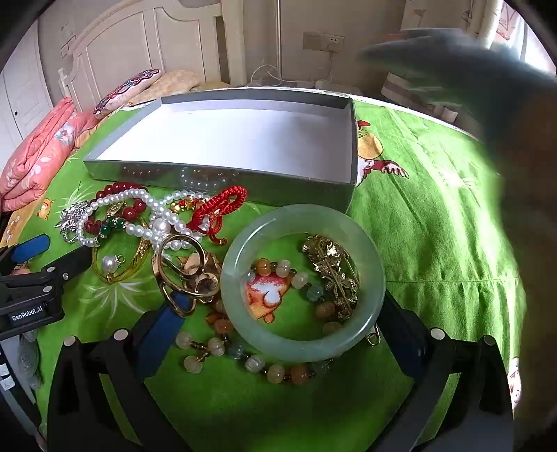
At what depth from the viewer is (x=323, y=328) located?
103 mm

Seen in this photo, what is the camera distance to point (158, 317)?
76 millimetres

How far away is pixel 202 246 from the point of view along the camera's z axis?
12.3 cm

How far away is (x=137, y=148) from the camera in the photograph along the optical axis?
213mm

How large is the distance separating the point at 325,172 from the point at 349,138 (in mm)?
40

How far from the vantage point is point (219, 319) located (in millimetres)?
104

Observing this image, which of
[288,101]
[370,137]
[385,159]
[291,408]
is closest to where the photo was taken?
[291,408]

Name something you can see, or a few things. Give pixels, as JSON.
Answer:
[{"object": "green bangle", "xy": [303, 277]}, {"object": "bead string", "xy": [222, 344]}]

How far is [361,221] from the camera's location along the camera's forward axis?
14.4cm

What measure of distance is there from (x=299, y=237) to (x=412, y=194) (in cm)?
11.3

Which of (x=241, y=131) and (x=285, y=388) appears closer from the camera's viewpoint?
(x=285, y=388)

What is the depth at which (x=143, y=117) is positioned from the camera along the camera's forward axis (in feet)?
0.79

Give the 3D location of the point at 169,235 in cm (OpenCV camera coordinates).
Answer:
(-7.4, 0.4, 13.1)

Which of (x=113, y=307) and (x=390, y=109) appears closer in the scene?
(x=113, y=307)

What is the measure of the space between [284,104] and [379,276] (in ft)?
0.79

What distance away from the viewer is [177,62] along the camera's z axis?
0.73 m

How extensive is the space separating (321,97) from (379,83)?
32.91 inches

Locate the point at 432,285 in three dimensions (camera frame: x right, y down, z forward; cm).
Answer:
(9.9, 3.7, 11.1)
